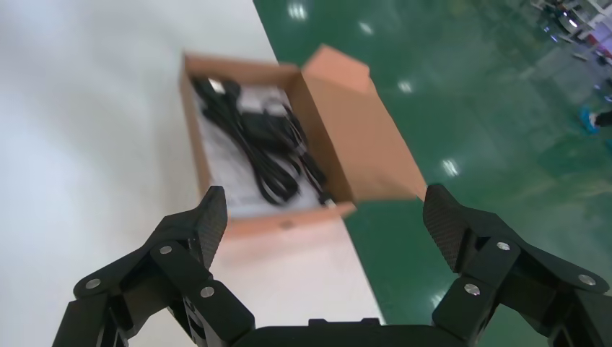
**What's the depth of pixel [128, 19] in this frame? Give it in m.**
0.448 metres

**which is deeper pixel [169, 225] or pixel [226, 95]**
pixel [226, 95]

**Estimate the distance between the camera and pixel [59, 236]. Give it in m.**
0.287 metres

**Estimate the camera's range to pixel [241, 184]. Give it in m.**
0.397 metres

**Say the depth of pixel [112, 204]. Give it in m.**
0.322 metres

